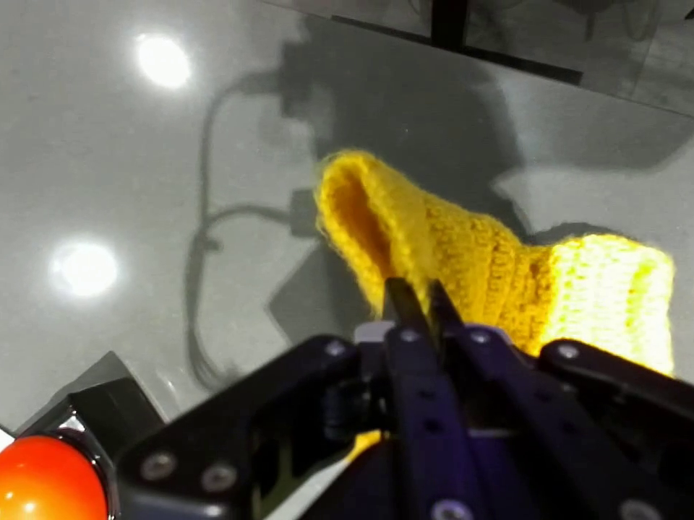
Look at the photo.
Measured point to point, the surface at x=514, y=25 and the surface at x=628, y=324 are 1206 millimetres apart.
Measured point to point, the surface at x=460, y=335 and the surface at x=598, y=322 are 105 millimetres apart.
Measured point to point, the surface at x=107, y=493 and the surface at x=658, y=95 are 1381 millimetres apart.
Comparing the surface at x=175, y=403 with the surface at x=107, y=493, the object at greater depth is the surface at x=175, y=403.
